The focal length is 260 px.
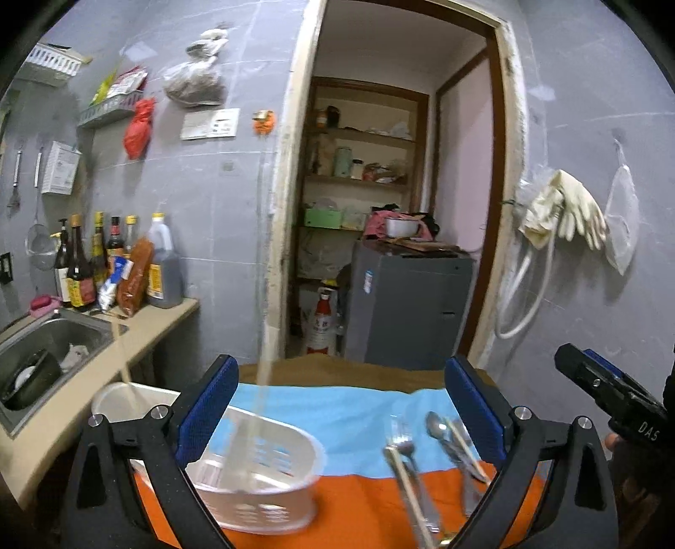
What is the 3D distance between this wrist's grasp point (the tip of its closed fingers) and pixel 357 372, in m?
0.320

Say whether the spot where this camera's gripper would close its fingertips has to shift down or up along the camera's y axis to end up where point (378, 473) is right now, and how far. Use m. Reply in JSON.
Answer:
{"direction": "down", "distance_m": 0.189}

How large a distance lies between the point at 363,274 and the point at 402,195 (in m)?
0.980

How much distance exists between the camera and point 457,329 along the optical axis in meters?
1.201

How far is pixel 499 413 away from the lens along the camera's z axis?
0.213ft

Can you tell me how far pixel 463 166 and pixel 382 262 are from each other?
2.706 feet

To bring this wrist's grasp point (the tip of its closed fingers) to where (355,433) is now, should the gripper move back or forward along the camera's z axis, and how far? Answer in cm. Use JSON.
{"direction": "forward", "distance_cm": 16.9}

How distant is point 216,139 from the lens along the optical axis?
1.838 feet

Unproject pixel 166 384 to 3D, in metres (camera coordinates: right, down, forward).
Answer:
(-0.640, 0.367, 0.750)

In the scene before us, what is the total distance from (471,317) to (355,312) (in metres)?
0.622

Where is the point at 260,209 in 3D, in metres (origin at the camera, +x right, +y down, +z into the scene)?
(-0.204, -0.195, 0.630)

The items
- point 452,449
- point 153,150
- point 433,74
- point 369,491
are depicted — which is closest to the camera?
point 369,491

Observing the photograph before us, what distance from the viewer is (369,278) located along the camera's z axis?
115.5 cm

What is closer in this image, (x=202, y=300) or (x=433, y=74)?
(x=202, y=300)

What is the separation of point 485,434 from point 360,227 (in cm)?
188.4

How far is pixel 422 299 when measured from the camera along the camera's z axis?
112.5 centimetres

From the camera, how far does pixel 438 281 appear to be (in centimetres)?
111.5

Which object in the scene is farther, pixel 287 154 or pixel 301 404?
pixel 287 154

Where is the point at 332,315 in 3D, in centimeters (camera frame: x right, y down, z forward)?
(-4.4, 20.3, 171.2)

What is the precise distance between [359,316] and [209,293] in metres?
0.784

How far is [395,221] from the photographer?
1.331 m

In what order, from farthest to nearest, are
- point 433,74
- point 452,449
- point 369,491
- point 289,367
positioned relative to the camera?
point 433,74, point 289,367, point 452,449, point 369,491

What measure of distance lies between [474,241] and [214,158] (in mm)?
1171

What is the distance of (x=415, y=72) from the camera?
4.891 feet

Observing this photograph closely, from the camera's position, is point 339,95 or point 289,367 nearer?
point 289,367

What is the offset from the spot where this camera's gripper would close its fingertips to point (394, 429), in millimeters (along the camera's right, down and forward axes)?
(77, 164, 181)

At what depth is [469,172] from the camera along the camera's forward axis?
1.191m
